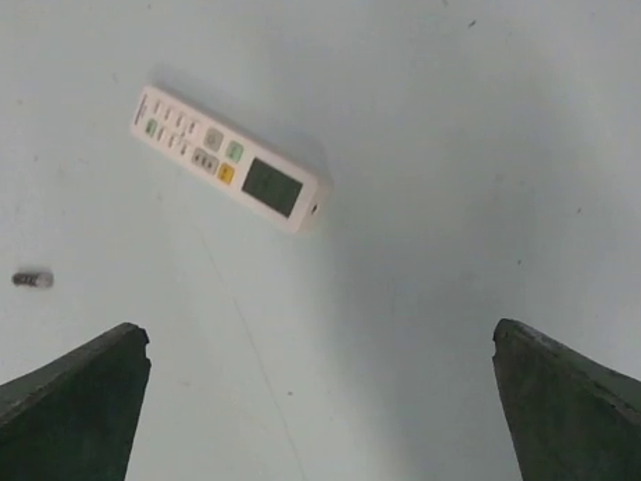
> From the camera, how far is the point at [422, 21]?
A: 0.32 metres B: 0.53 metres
A
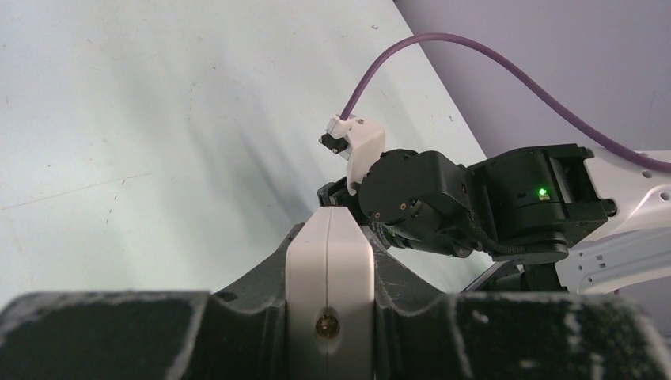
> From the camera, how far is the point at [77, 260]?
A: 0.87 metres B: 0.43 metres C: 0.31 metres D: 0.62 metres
C
